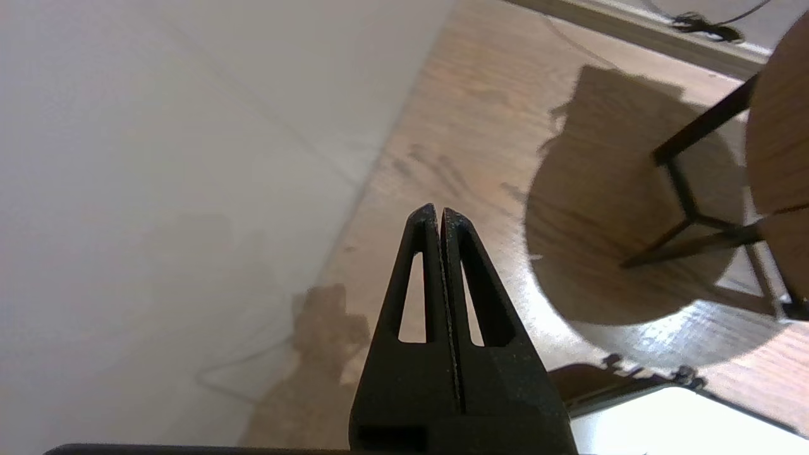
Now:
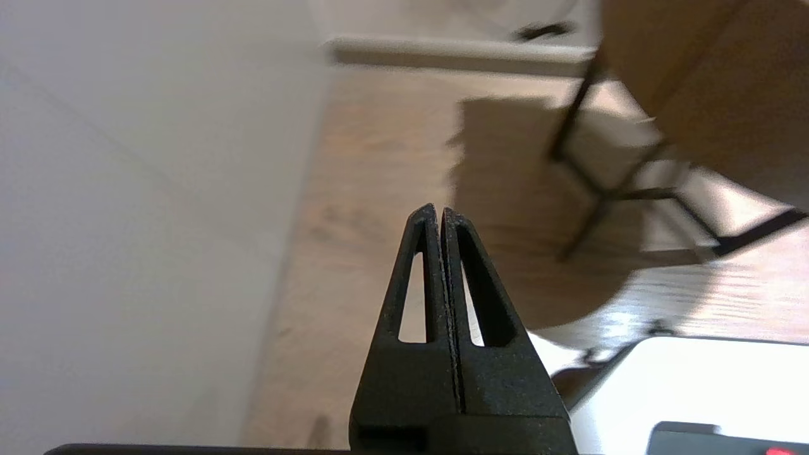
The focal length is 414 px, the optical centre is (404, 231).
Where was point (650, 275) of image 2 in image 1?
[709, 309]
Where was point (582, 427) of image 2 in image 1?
[579, 436]
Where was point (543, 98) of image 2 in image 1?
[676, 87]
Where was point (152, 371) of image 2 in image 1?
[243, 272]
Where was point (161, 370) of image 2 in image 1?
[249, 271]
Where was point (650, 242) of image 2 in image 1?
[726, 278]
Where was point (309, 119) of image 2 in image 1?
[421, 50]
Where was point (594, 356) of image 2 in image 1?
[617, 362]
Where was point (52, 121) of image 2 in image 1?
[209, 74]
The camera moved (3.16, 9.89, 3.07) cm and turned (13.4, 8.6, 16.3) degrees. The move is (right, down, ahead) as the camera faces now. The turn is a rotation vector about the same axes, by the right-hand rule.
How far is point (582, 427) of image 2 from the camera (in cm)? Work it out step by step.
Match in image 1: (579, 436)
Lens distortion: small
Corrected for the turn = (579, 436) rotated by (-13.4, -8.6, -16.3) degrees = (596, 497)
Shift in y = 497 - 427 = 70 px
Pixels from centre = 497 - 231 = 266 px
Depth = (focal length · move down - pixels from centre · move ahead) / shift = (414 · 9.89 - 266 · 3.07) / 70 = (4094.46 - 816.62) / 70 = 3277.84 / 70 = 46.8 cm
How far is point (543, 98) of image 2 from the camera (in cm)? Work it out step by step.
Match in image 1: (676, 87)
Lens distortion: small
Corrected for the turn = (676, 87) rotated by (-13.4, -8.6, -16.3) degrees = (551, 142)
Shift in y = 142 - 98 = 44 px
Pixels from centre = 142 - 231 = -89 px
Depth = (focal length · move down - pixels from centre · move ahead) / shift = (414 · 9.89 - (-89) · 3.07) / 44 = (4094.46 - (-273.23)) / 44 = 4367.69 / 44 = 99.3 cm
